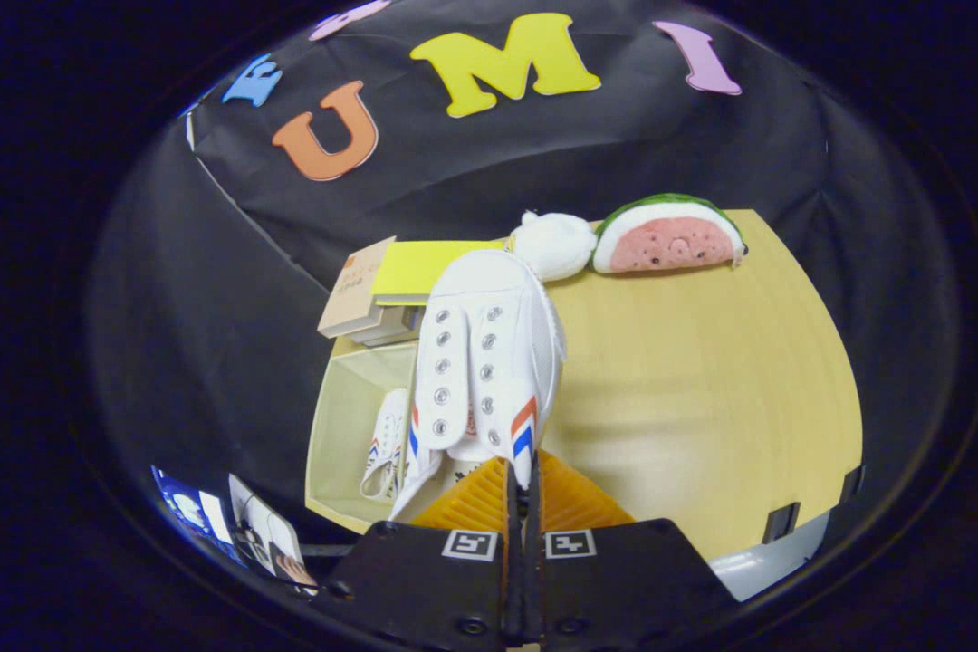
In a depth map from this camera where larger values mean farther, would the white canvas shoe have a larger value than the watermelon-slice plush at (667,237)?
Answer: No
If we want the watermelon-slice plush at (667,237) and the white canvas shoe less likely to touch, which way should the white canvas shoe be nudged sideways in the picture, right or left?
Answer: Left
If you traced a finger across the picture starting from its left side, would it hit the white canvas shoe after the watermelon-slice plush at (667,237)?
Answer: No
In a NumPy image array indexed as img[row, col] with row 0 at the top, is the row index of the watermelon-slice plush at (667,237) smaller than that of the white canvas shoe?
Answer: Yes
Would the white plush at (555,243) need a longer hook than the white canvas shoe to pull it in to the camera?
Answer: Yes
